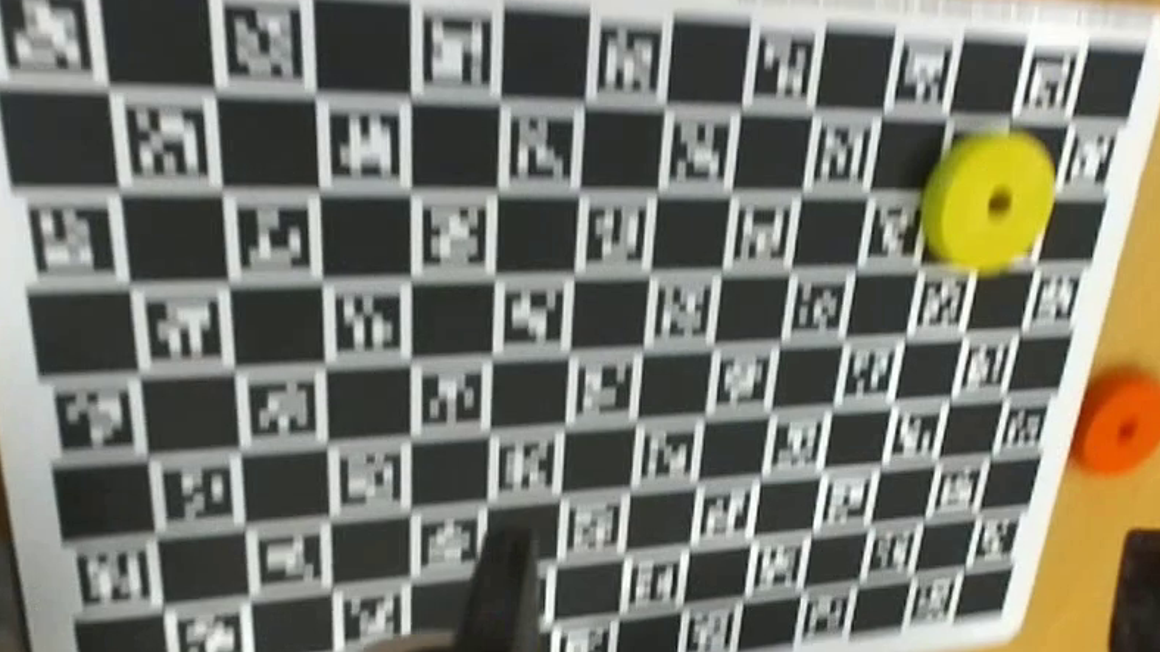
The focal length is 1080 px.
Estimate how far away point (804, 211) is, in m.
0.278
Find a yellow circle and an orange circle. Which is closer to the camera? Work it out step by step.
Yellow circle: at (992, 184), depth ≈ 28.4 cm
Orange circle: at (1123, 427), depth ≈ 36.1 cm
Depths: 28.4 < 36.1
Closer: yellow circle
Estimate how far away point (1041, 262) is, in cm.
31.1
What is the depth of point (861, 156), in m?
0.278
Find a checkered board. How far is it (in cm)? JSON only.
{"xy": [449, 265], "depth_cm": 25.2}
